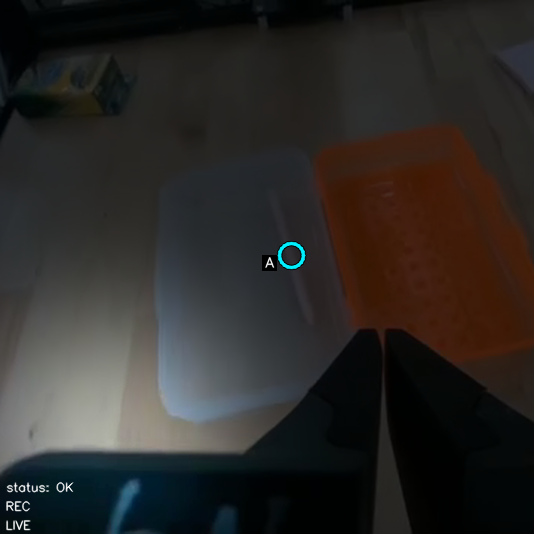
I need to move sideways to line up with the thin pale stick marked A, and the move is 45 millimetres to the left.
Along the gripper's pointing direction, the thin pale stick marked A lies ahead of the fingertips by 285 millimetres.
